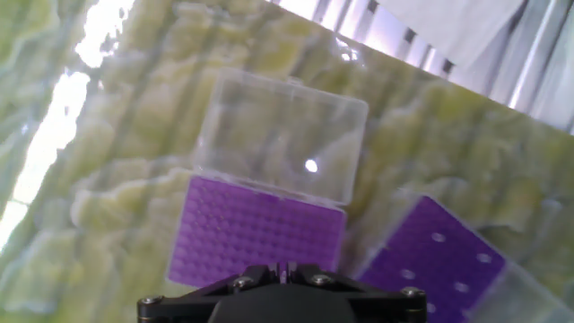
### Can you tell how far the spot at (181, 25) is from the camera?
35.1cm.

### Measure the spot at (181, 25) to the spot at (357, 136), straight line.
17.9cm.

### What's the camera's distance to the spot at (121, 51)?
35.0cm.

